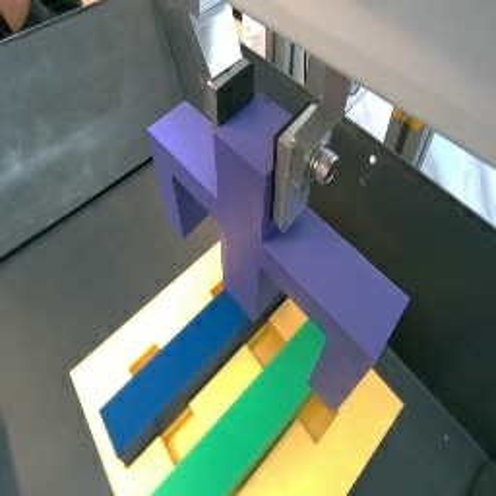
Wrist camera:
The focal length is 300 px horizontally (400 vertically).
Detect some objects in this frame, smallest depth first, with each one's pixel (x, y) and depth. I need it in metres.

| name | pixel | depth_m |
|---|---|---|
| green bar | [237, 444] | 0.241 |
| blue bar | [159, 392] | 0.263 |

